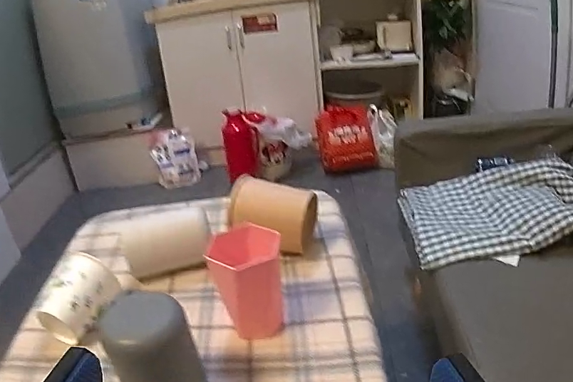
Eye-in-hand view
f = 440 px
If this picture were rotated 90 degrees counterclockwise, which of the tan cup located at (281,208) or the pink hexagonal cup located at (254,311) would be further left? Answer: the tan cup
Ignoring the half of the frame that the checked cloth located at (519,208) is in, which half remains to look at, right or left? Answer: left
